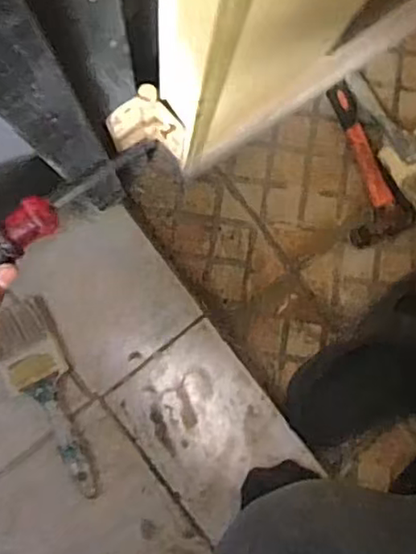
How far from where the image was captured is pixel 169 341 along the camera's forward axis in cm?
67.7

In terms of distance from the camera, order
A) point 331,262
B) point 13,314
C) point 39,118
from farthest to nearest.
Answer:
1. point 331,262
2. point 13,314
3. point 39,118

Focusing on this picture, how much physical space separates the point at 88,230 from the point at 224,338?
191mm

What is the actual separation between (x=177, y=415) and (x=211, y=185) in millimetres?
255

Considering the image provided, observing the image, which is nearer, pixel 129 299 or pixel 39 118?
pixel 39 118

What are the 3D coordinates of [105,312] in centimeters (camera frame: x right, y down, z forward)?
(-11.0, 3.7, 67.3)

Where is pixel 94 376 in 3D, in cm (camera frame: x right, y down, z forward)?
(-12.0, 10.4, 67.1)

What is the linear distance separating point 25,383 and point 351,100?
0.477 meters

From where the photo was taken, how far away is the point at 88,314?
2.204 ft

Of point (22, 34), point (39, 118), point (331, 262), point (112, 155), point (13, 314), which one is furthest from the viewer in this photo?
point (331, 262)

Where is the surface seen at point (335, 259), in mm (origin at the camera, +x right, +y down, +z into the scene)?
(148, -21, 716)

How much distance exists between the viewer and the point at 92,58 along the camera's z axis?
0.302 m

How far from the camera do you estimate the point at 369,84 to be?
0.711 meters

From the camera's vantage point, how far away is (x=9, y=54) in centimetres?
21.5

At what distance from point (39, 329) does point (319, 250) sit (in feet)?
1.060

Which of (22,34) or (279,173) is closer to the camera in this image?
(22,34)

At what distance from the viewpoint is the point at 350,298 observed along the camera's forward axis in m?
0.716

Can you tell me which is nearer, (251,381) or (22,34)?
(22,34)

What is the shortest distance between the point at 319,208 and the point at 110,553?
17.12 inches

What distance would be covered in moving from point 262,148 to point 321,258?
5.67 inches

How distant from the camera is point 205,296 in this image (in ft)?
2.318

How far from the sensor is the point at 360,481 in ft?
2.324

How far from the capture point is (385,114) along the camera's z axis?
0.698m
